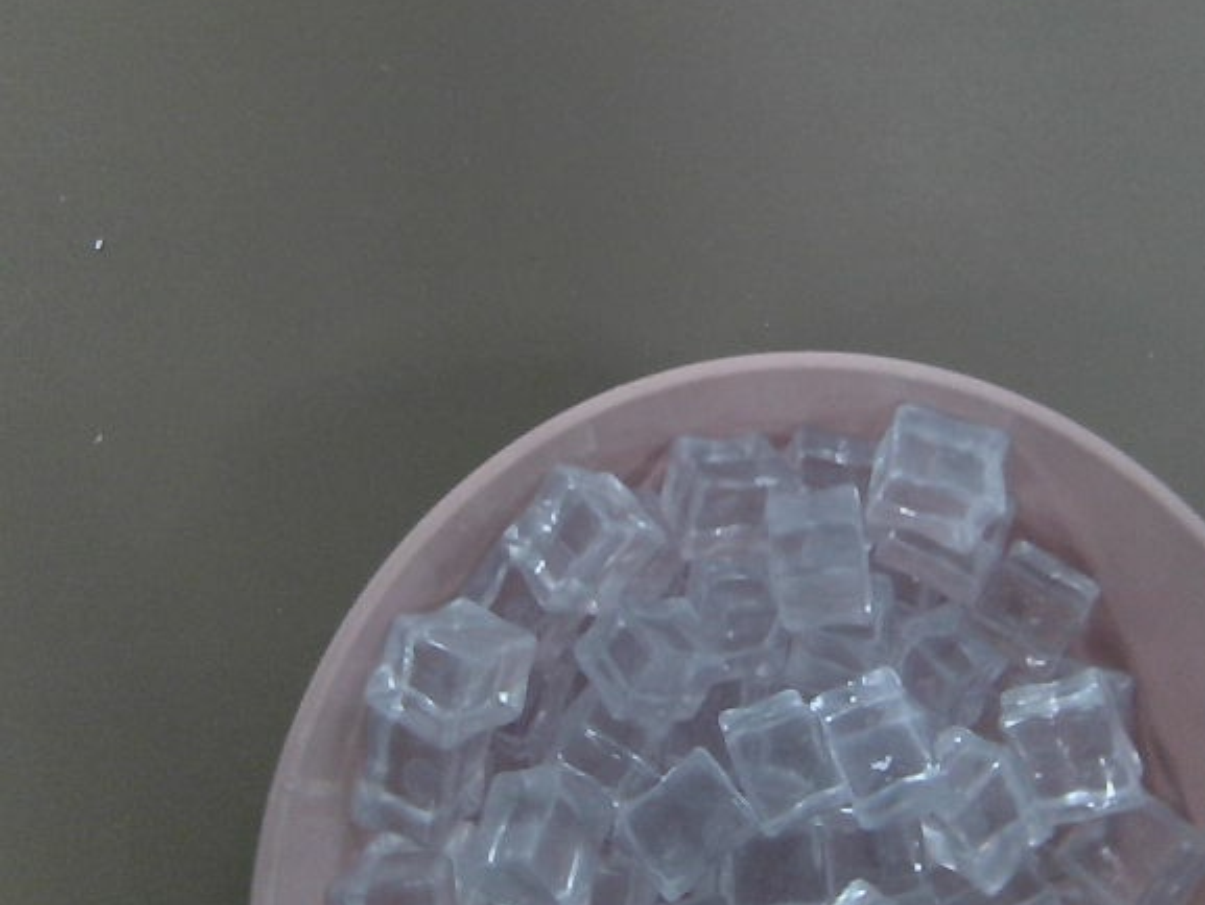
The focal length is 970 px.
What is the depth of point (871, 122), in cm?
32.2
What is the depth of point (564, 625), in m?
0.207
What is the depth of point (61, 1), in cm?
31.1
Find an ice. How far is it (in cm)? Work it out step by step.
Location: (786, 772)
Edge pixels: (757, 702), (807, 817)
Size in the image = sqrt((807 - 757)^2 + (817 - 702)^2) = 125 px
Actual size: about 2.6 cm
Depth = focal length * actual size / size in the image = 970 * 2.6 / 125 = 20.2 cm
